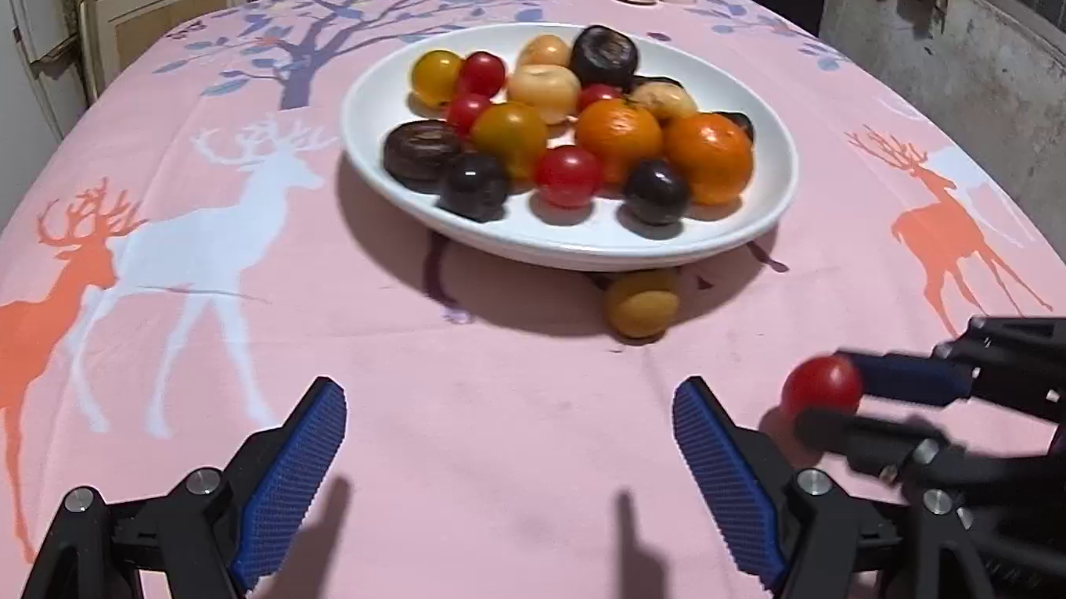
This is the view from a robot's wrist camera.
the tan round fruit at (x=547, y=87) is the destination; in depth from the camera, the small yellow-brown fruit at (x=642, y=303) goes farther
Sliding the red tomato at (x=569, y=172) over to the small yellow-brown fruit at (x=642, y=303) would move it in the image in this vertical direction: down.
The way the small yellow-brown fruit at (x=642, y=303) must go, vertically in the frame, to land at the tan round fruit at (x=547, y=87) is up.
